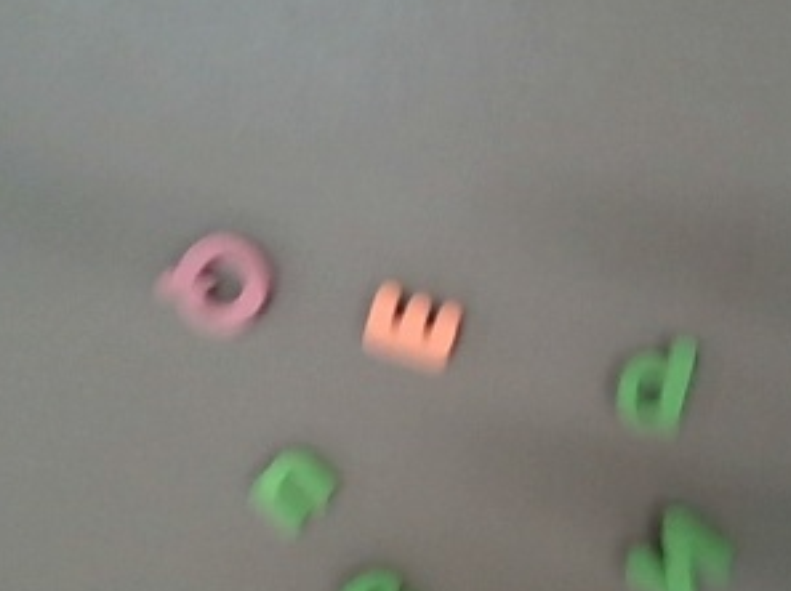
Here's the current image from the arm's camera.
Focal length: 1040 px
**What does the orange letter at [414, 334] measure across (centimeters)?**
Roughly 3.3 cm

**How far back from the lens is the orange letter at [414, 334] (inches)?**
Roughly 14.8 in

